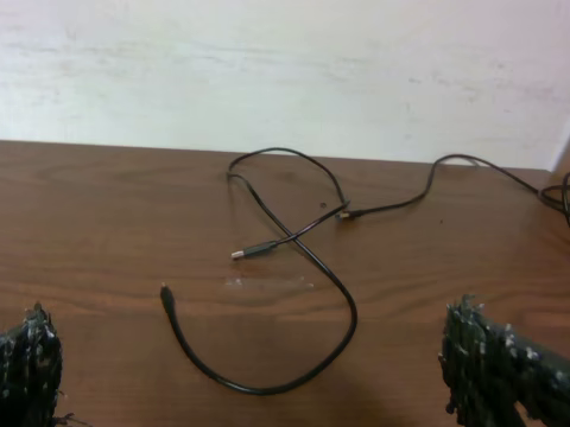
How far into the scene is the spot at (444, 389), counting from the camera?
9.2 centimetres
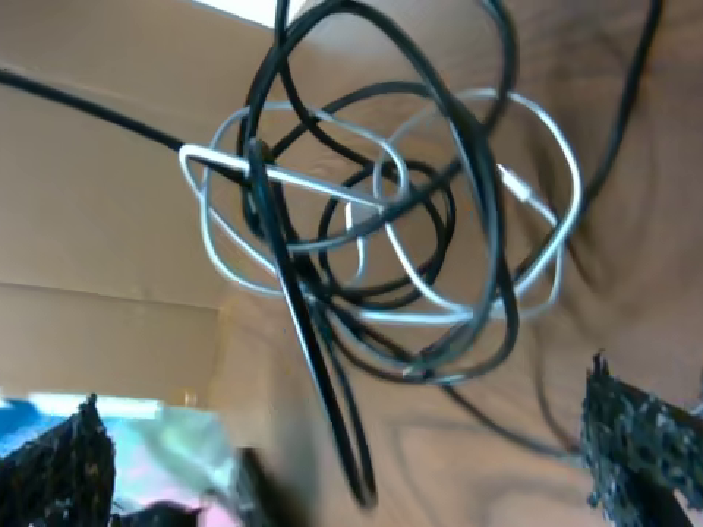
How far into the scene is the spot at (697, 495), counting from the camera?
6.5 centimetres
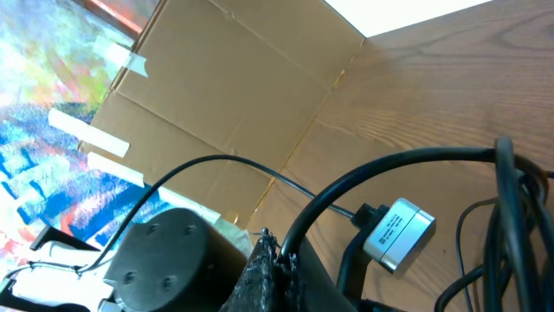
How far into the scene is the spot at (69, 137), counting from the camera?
83.5 centimetres
